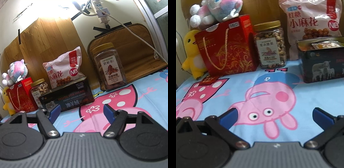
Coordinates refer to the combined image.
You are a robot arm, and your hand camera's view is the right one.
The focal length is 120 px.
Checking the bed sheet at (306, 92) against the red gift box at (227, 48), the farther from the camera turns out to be the red gift box.
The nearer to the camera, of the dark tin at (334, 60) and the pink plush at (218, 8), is the dark tin.
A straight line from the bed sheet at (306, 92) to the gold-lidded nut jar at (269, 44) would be 7.5 inches long.
